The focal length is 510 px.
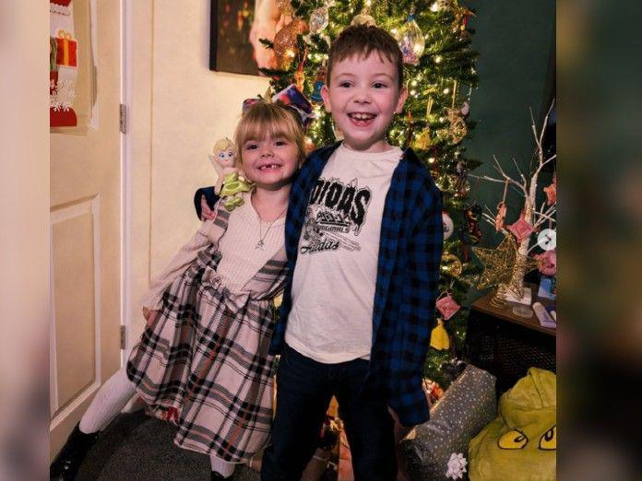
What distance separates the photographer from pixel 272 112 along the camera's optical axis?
1.62 metres

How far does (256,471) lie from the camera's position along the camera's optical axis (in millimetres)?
2059

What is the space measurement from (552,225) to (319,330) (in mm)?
1583

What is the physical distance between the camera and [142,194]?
2602mm

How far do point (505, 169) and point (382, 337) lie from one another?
7.26 feet

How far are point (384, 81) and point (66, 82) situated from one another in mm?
1214

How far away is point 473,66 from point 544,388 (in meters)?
1.33

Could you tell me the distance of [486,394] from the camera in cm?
215

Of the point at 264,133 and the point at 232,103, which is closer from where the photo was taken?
the point at 264,133

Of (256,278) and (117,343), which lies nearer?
(256,278)

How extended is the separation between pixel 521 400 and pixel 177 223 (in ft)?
6.29

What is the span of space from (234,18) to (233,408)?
2.14m

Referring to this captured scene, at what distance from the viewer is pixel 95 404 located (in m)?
1.90

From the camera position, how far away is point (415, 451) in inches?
75.2

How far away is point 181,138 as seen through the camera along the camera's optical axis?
2.75 m

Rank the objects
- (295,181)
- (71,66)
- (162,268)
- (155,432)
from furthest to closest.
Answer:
(162,268) > (155,432) > (71,66) > (295,181)

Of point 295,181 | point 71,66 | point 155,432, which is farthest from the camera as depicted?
point 155,432

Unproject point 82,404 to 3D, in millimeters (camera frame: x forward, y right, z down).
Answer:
(2205, -1018, 703)

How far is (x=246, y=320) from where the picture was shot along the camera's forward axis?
1667 millimetres

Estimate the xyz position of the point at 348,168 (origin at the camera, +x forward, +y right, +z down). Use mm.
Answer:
(1462, 77, -206)

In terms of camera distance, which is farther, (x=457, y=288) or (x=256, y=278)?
(x=457, y=288)

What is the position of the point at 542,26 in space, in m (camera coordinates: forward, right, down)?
(2.98, 1.29, -1.25)

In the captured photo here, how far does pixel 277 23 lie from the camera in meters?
3.03
